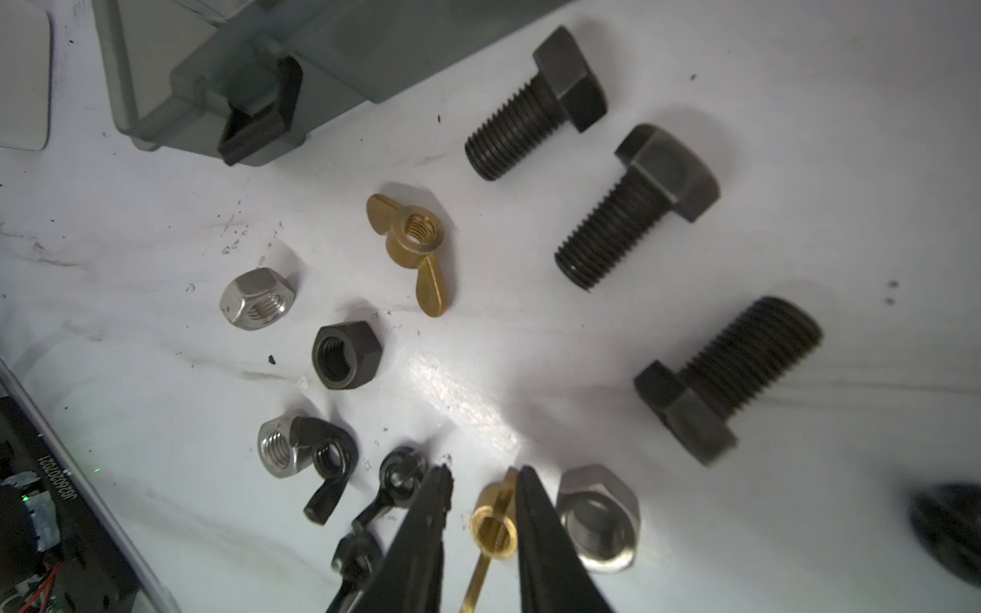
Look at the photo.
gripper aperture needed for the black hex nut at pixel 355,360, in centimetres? roughly 2.8cm
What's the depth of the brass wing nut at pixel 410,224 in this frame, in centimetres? It's roughly 12.0cm from the lens.
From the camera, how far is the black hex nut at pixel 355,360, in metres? Its depth is about 0.128m.
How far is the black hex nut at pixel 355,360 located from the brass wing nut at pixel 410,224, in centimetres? Looks like 5.2cm.
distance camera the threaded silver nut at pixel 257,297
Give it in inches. About 5.4in.
